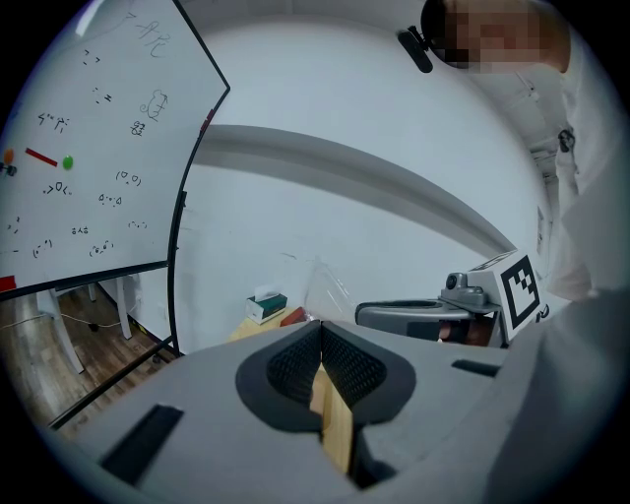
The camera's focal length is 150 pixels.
<question>For the spot at (409, 142) and the spot at (203, 334), which is farther from the camera?</question>
<answer>the spot at (203, 334)</answer>
